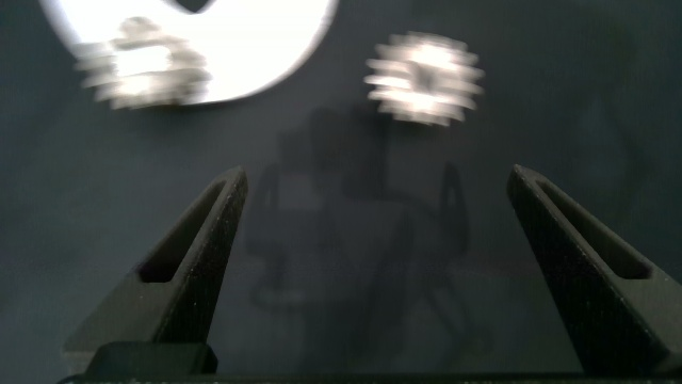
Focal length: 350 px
**is the seated gear near [135, 62] closer than 200 mm to the camera**
yes

**Say the depth of the surface at [289, 74]. In millimetres, please. Number only.**
189

**Is the separation between the surface at [472, 112] and the camera under 300 mm?**
yes

**How far does the camera sit from the surface at [39, 219] (millimetres)? Number only.**
205

**Tell me the distance from the camera to the surface at [257, 164]. In millimetres, please. Number only.**
199

**Report the depth value at the surface at [466, 147]. In millimetres, please. Number only.**
196

**The surface at [272, 233]: less than 300 mm from camera?**
yes

